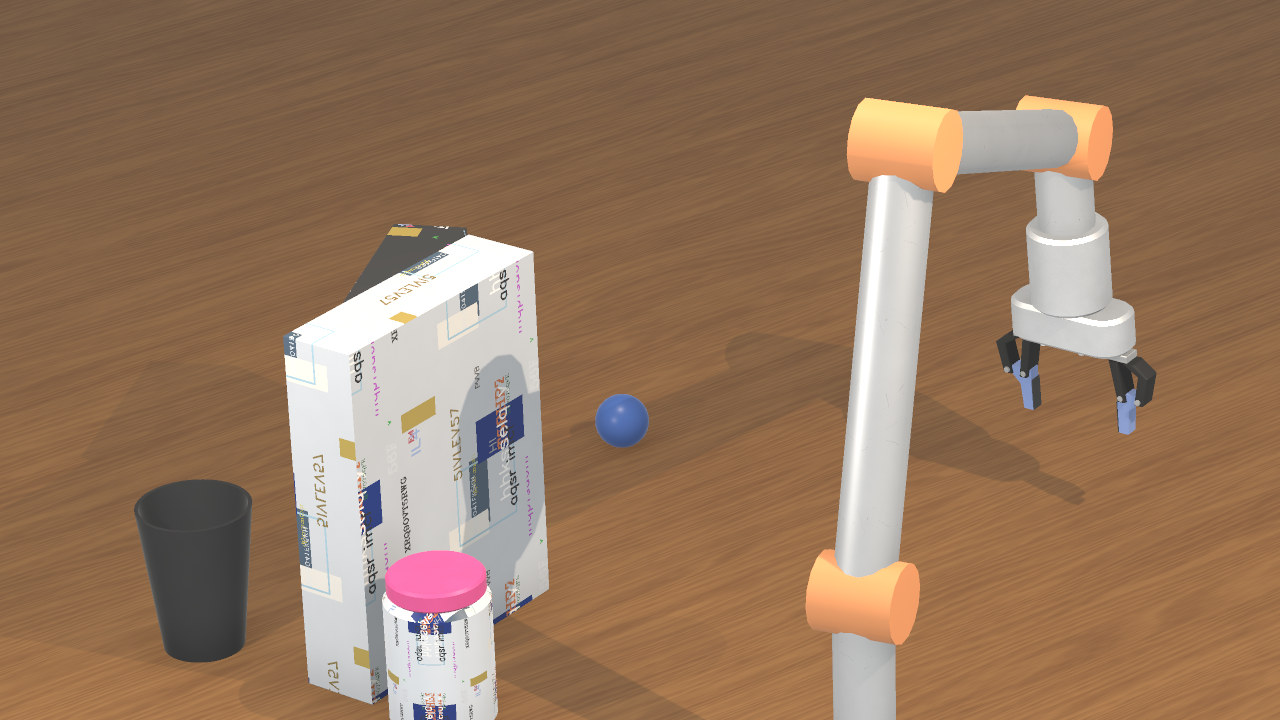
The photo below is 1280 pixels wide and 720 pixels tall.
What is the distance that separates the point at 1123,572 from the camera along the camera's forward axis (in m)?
3.331

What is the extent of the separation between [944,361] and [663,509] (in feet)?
1.137

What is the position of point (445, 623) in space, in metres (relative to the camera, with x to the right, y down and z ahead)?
(-0.135, 0.182, 3.087)

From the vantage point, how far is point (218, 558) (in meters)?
3.210

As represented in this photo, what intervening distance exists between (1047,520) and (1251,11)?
113.0cm

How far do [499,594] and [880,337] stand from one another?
0.470 m

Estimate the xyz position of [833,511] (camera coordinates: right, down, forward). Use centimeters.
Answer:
(14.9, 11.7, 343.9)

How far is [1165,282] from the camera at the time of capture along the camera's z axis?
3.811 m

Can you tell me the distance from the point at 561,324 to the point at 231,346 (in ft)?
0.915

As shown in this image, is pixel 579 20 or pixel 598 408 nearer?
pixel 598 408

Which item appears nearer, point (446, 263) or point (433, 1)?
point (446, 263)

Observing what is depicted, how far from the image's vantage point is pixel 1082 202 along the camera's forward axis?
10.734 feet

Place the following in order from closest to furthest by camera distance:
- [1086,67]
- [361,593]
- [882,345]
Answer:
[882,345] < [361,593] < [1086,67]

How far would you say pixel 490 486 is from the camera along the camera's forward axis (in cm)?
324.3

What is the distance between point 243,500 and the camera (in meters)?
3.249

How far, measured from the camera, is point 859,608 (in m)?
2.968

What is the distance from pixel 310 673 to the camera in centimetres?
321.1

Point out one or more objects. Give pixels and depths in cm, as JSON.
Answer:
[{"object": "box", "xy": [415, 447], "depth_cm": 315.7}, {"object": "ball", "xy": [622, 420], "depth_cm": 352.7}]
